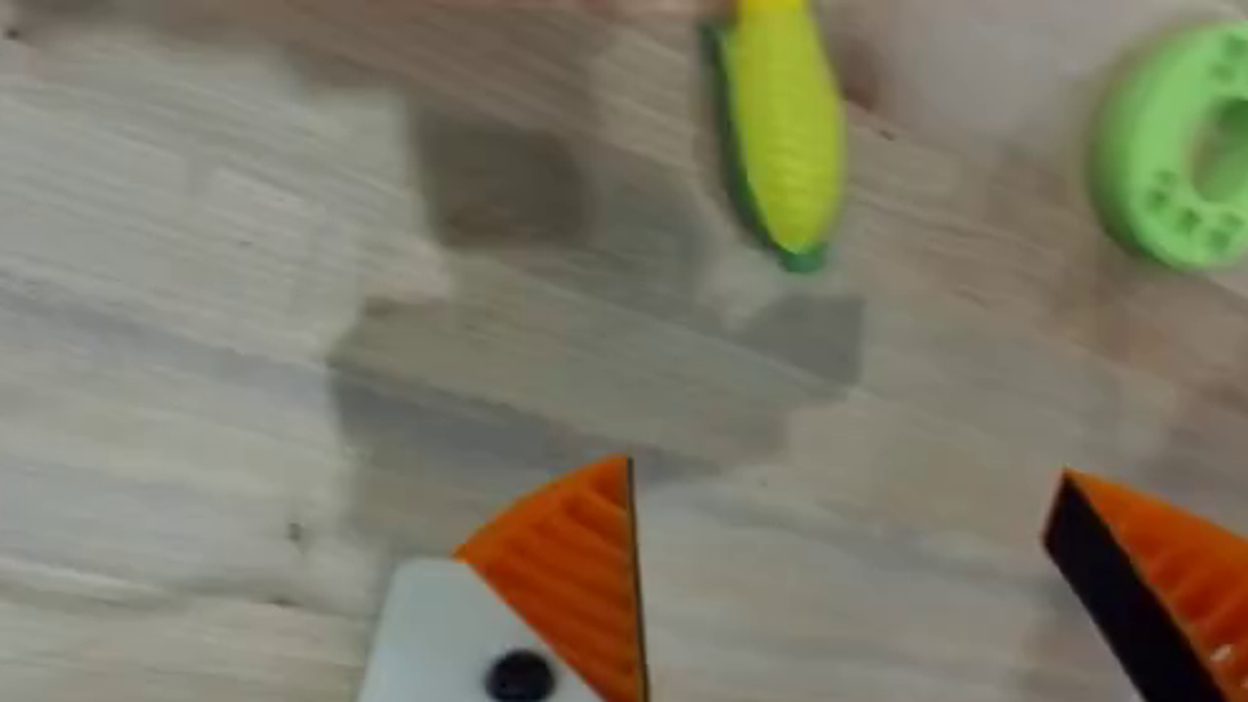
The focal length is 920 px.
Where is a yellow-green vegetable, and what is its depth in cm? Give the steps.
Location: (778, 127)
Endpoints: (717, 146), (844, 124)
Span in the image = sqrt((844 - 717)^2 + (146 - 124)^2) = 129 px
True span ≈ 4.4 cm
Distance from the camera = focal length * true span / span in the image = 920 * 4.4 / 129 = 31.4 cm
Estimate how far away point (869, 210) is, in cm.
33.6
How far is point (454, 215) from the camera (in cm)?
29.3
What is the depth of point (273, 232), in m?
0.279
